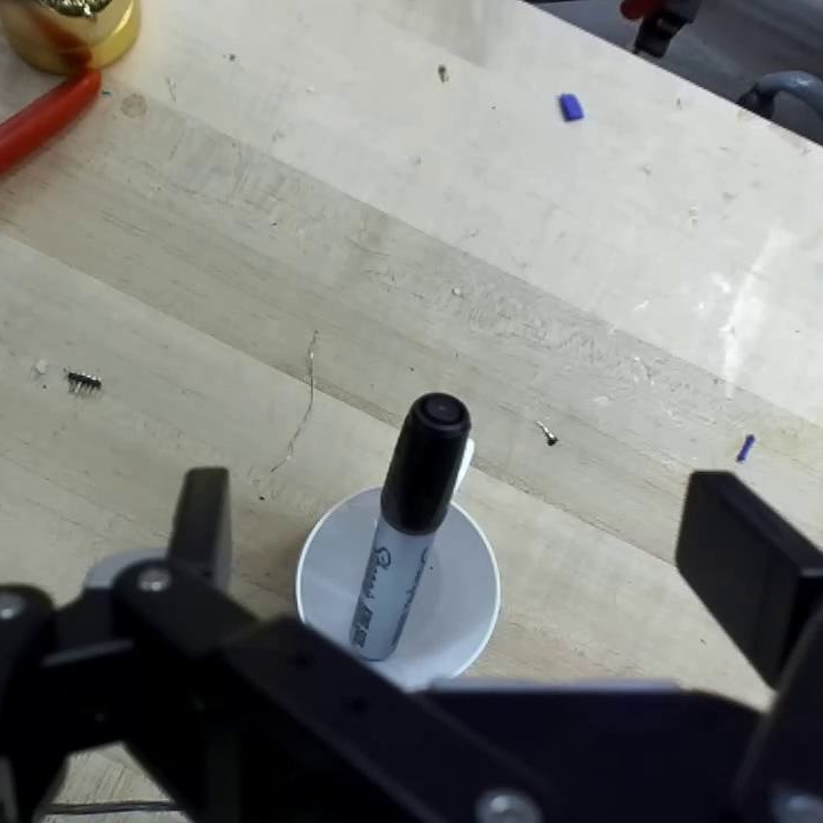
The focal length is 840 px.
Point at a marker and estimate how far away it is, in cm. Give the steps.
Position in the image: (425, 464)
Edge pixels: (380, 517), (433, 535)
Apparent span = √((433 − 380)² + (535 − 517)²) = 56 px
Actual span ≈ 1.9 cm
Distance = focal length × actual span / apparent span = 840 × 1.9 / 56 = 28.5 cm
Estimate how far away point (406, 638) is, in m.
0.33
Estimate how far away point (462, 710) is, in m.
0.09
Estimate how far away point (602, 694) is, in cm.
9.6
